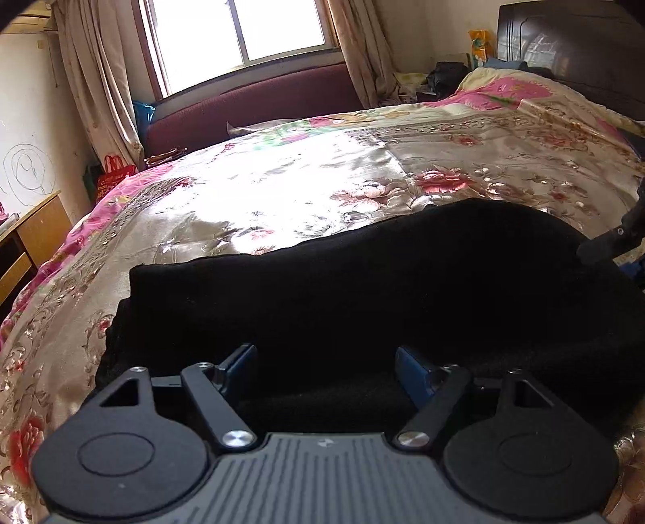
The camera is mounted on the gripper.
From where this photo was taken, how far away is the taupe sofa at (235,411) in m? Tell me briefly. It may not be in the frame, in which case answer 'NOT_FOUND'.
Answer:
NOT_FOUND
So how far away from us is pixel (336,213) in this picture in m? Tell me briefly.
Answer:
Its depth is about 0.4 meters.
